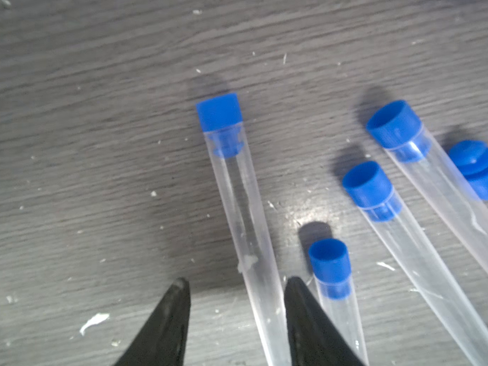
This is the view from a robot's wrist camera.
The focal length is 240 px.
Only counting the approach direction, the test tube at pixel (x=218, y=110) is forward of the fingertip plane by 20 mm.
The arm's lateral step to align the jaws with the test tube at pixel (x=218, y=110) is 4 mm left.
The gripper's vertical error to the test tube at pixel (x=218, y=110), expressed in its own frame, is 64 mm up.
